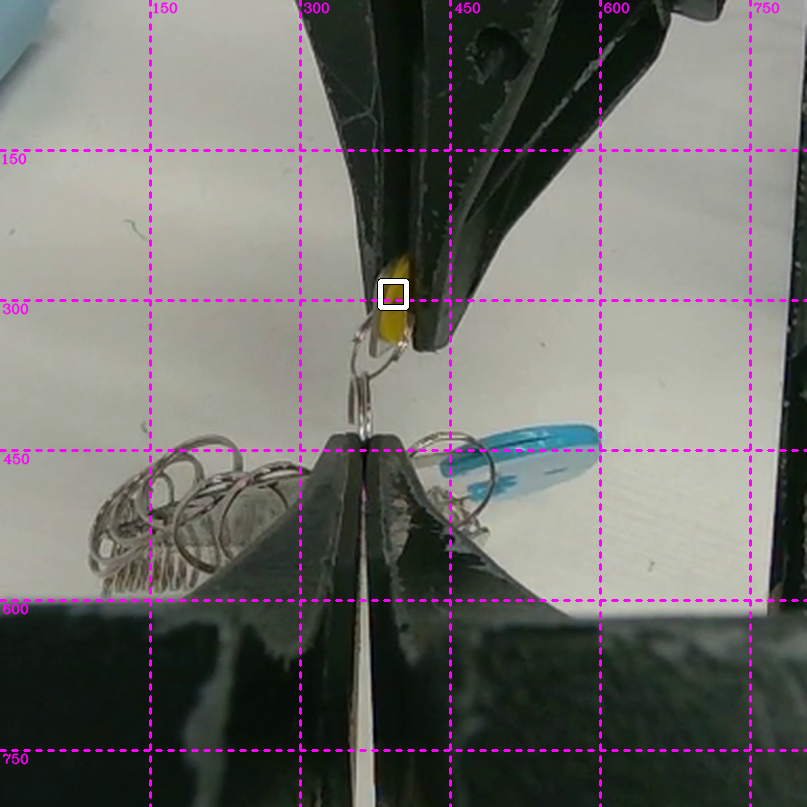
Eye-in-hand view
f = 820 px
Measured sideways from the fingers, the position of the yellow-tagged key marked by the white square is 0.2in to the right.
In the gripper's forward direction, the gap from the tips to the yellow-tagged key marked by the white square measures 1.1in.
